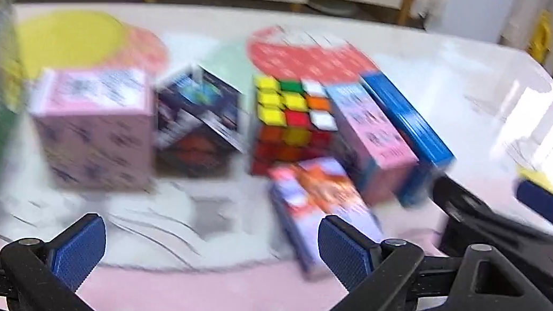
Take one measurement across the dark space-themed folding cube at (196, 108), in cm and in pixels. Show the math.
Real size ≈ 7.7 cm
Edges: (195, 70), (200, 175)
Size in the image = √((200 - 195)² + (175 - 70)²) = 105 px
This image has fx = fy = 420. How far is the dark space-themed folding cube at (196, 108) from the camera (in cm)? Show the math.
Distance from the camera = focal length · real size / size in the image = 420 · 7.7 / 105 = 30.8 cm
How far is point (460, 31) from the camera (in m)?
1.321
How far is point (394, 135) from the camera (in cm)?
28.7
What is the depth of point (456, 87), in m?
0.444
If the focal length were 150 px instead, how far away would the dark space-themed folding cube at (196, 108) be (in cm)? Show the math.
Distance from the camera = focal length · real size / size in the image = 150 · 7.7 / 105 = 11.0 cm
